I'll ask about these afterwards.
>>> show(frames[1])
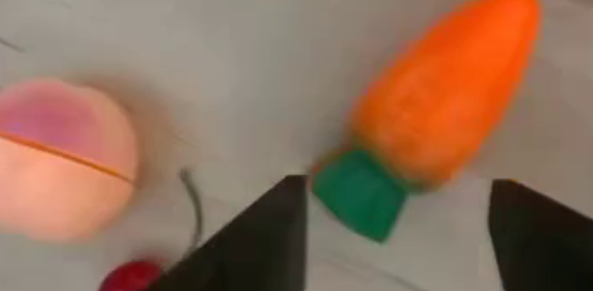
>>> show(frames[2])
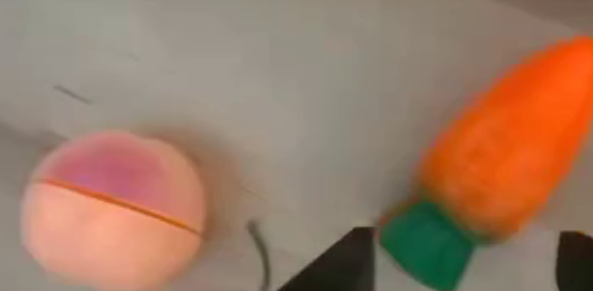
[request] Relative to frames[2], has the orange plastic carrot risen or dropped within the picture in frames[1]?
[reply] risen
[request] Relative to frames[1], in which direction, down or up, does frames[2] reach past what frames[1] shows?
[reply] up
